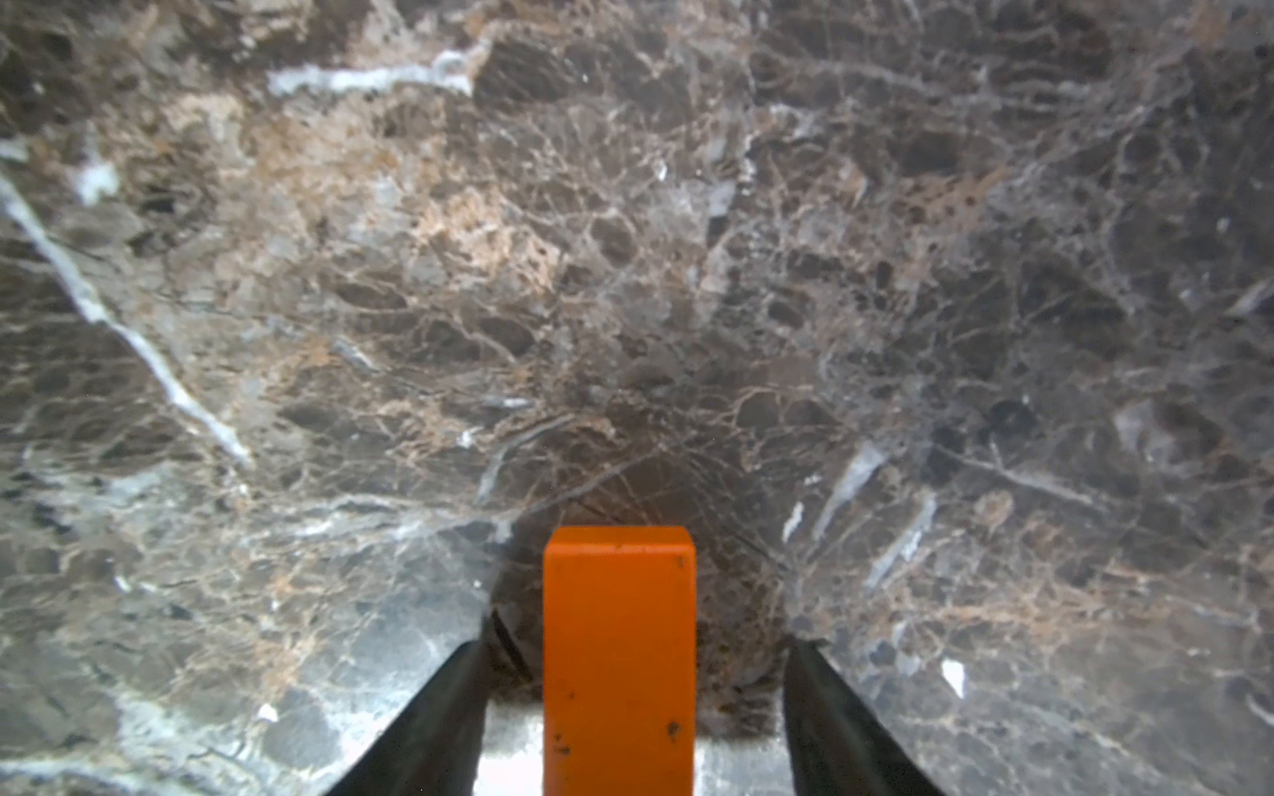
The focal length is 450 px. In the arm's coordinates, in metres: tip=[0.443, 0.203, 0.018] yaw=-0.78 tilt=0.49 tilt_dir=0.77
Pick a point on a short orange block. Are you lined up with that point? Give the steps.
Short orange block: pixel (618, 655)
Spot straight below the gripper: (633, 663)
Gap right in the picture ≈ -0.003 m
Gap up in the picture ≈ 0.008 m
Picture right, in the arm's axes = (cos(yaw), sin(yaw)) = (cos(-0.78), sin(-0.78)) = (0.711, -0.703)
Picture up, in the arm's axes = (-sin(yaw), cos(yaw)) = (0.703, 0.711)
Move = gap right × picture right + gap up × picture up = -0.003 × (0.711, -0.703) + 0.008 × (0.703, 0.711) = (0.003, 0.008) m
Target = tip + move = (0.443, 0.203) + (0.003, 0.008) = (0.446, 0.211) m
Length of the move = √(0.003² + 0.008²) = 0.009 m
Lined up (within 0.02 m)? 0.009 < 0.02, so yes
